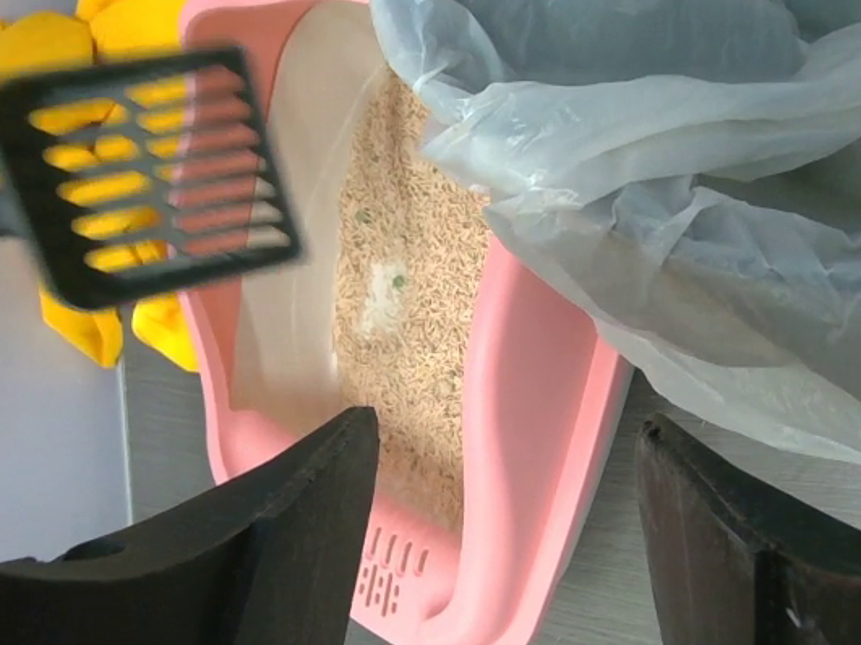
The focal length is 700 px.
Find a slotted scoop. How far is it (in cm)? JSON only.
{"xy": [127, 200], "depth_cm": 30.2}
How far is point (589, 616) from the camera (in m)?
0.425
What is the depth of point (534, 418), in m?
0.303
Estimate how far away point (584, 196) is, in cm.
11.3
